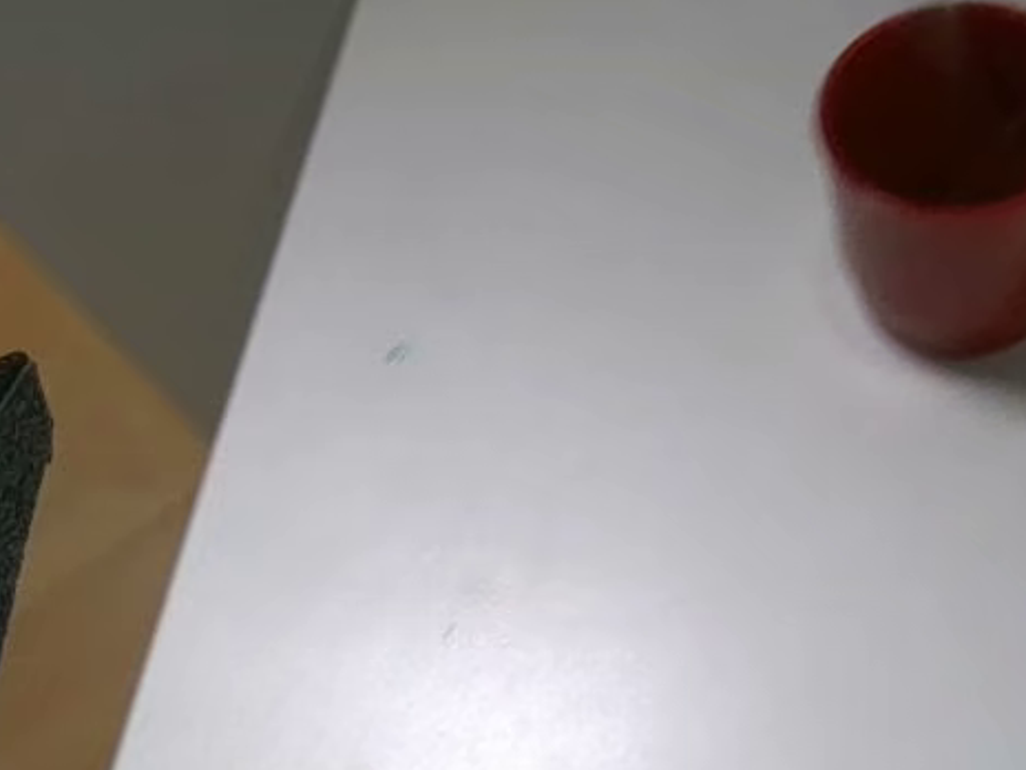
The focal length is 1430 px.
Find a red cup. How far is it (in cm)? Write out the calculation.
Location: (958, 102)
Endpoints: (958, 3), (958, 357)
Span in the image = 357 − 3 = 354 px
Physical span ≈ 11.0 cm
Distance from the camera = focal length × physical span ÷ span in the image = 1430 × 11.0 ÷ 354 = 44.4 cm
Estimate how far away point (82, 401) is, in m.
1.693
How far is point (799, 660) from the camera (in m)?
0.449
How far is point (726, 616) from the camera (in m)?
0.463
